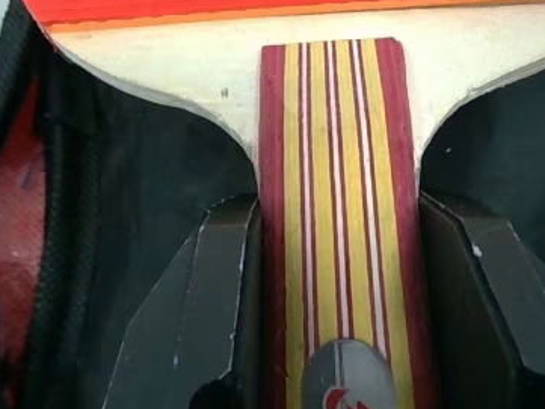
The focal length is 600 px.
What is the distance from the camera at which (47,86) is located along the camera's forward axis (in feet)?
0.425

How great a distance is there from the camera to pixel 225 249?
2.89 inches

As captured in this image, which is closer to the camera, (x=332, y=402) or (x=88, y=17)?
(x=332, y=402)

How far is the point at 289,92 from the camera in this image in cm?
9.6

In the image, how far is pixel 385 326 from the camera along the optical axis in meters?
0.080

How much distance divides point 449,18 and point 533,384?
6.5 cm

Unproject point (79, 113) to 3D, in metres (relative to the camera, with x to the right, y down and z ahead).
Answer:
(-0.043, -0.020, 0.129)

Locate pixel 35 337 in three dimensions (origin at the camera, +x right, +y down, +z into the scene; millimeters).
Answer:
(-45, 25, 114)

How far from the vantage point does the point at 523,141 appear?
4.60 inches

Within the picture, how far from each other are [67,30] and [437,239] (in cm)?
7.5

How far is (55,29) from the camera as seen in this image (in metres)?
0.108

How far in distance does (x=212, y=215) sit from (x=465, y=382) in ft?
0.127

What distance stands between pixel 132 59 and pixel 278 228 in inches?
1.70

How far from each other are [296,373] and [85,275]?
5.7 cm

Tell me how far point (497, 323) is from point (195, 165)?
0.077 metres

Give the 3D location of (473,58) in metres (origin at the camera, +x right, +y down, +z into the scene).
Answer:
(0.034, -0.025, 0.100)

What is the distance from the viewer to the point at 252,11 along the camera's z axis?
0.344 feet

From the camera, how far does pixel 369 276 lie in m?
0.082

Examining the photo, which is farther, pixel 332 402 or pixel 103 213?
pixel 103 213

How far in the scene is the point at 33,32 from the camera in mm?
128
